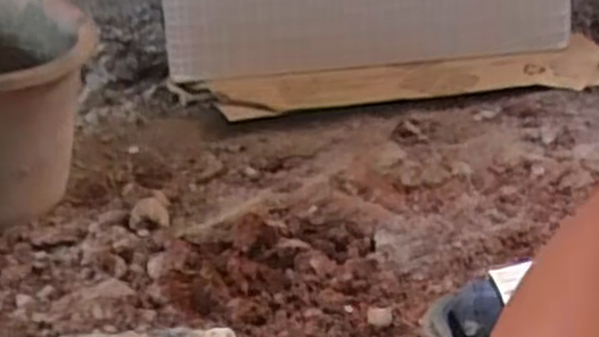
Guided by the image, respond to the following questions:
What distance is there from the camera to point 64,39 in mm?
916

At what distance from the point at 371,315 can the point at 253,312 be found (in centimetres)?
10.4

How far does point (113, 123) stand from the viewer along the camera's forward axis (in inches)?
40.37

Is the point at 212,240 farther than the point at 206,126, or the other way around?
the point at 206,126

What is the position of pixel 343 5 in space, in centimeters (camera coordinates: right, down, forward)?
(6.0, -22.3, 109.2)

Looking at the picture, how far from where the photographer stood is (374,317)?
0.69 meters

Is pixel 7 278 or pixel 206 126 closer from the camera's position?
pixel 7 278

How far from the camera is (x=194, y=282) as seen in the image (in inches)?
27.32

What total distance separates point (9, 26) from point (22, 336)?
0.42m

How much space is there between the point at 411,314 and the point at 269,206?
0.21 meters

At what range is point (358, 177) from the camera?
873 mm

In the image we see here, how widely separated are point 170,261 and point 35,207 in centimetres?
17.8

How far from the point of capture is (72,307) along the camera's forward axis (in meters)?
0.67

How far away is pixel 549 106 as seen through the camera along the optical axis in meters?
1.04

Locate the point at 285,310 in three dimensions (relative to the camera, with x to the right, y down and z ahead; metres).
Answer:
(-0.012, 0.125, 0.694)

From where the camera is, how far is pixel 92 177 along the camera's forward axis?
2.970ft

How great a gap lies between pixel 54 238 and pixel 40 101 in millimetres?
147

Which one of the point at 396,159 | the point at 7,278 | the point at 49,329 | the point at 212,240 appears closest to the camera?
the point at 49,329

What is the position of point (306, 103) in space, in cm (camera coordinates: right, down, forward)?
(0.9, -8.3, 100.9)

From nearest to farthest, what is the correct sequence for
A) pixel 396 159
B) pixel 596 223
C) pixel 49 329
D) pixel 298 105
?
1. pixel 596 223
2. pixel 49 329
3. pixel 396 159
4. pixel 298 105

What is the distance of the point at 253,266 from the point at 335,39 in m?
0.49

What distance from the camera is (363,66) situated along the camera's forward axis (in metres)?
1.12

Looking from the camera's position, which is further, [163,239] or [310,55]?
[310,55]
